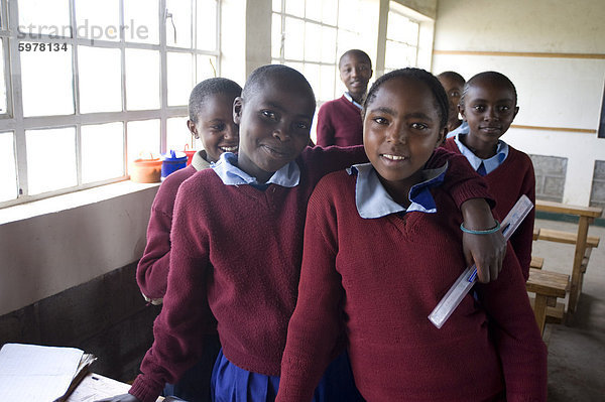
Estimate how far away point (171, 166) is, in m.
2.395
